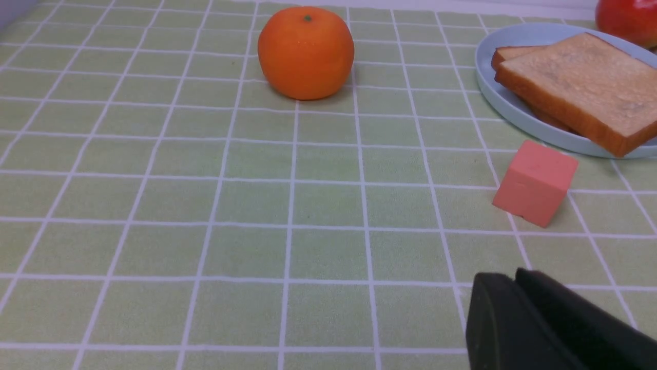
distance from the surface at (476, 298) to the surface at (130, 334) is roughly 18.3 centimetres
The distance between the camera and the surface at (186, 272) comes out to 25.7 centimetres.
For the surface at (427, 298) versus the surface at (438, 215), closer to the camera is the surface at (427, 298).
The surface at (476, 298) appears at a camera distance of 11.5 centimetres.
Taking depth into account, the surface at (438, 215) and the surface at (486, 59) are 19.2 centimetres apart.
